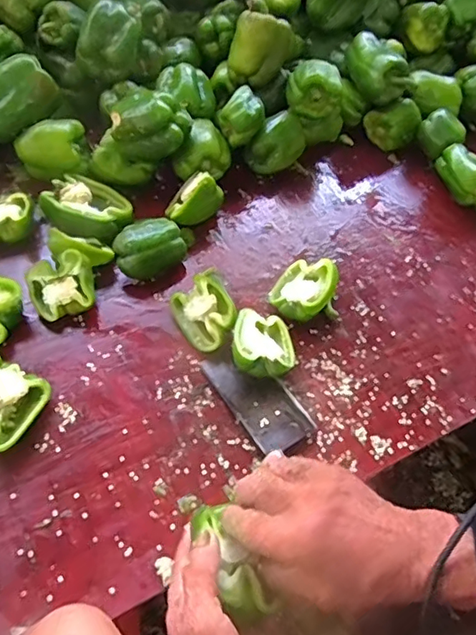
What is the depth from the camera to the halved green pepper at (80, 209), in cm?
68.7
